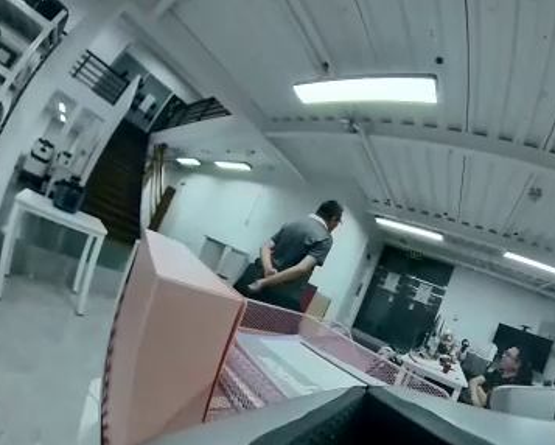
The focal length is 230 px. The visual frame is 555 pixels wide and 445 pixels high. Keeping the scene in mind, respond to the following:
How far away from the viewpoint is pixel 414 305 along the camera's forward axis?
3.531 meters

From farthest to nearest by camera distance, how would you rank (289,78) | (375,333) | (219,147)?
(219,147) → (375,333) → (289,78)

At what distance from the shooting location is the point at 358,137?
2.445 m

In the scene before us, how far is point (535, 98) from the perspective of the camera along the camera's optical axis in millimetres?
965

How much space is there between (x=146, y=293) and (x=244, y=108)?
344.0cm

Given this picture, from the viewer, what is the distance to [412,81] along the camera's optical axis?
4.144ft

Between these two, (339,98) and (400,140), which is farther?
(400,140)

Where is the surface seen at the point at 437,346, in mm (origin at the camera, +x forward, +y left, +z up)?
(2153, -1906, -1518)

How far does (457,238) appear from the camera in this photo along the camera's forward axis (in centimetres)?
326.6

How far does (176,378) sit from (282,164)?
453.5 cm

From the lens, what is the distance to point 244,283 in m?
3.364

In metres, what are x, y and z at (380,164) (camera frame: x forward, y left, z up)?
(2.998, -1.330, 0.841)

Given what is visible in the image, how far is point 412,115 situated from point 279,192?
280.2 cm

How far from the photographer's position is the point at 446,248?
335.9cm

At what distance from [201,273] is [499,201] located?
3.272 m

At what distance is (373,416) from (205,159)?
18.976ft

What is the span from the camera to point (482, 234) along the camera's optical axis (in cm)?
269.1

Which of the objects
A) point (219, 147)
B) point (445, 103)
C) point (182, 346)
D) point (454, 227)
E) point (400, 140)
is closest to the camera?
point (182, 346)

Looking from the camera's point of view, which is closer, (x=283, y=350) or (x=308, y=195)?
(x=283, y=350)

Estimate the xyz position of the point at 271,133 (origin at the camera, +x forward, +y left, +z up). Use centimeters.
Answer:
(336.1, 12.2, 123.3)

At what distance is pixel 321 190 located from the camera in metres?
3.958

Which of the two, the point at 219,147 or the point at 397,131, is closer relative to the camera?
the point at 397,131

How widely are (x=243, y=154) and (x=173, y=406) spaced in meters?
4.977
